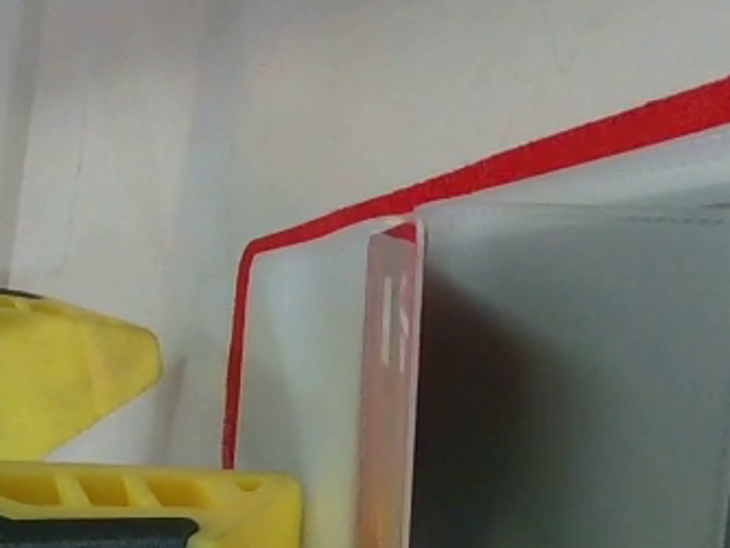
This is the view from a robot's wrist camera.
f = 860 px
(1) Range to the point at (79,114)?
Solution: Close to 432 mm.
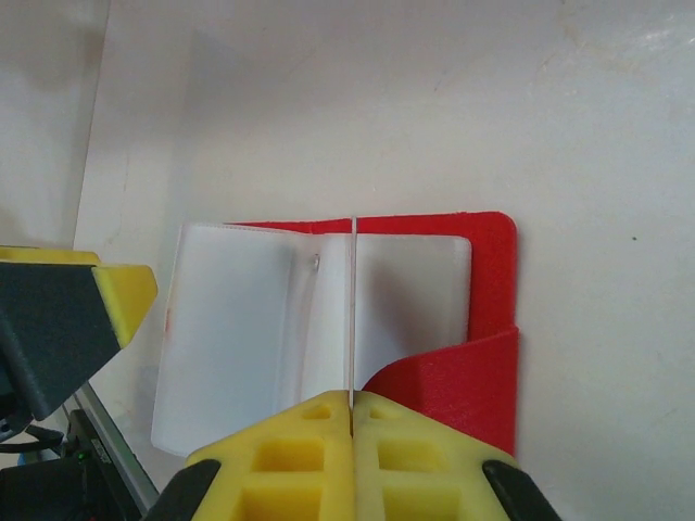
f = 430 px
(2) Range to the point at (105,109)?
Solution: Close to 498 mm.
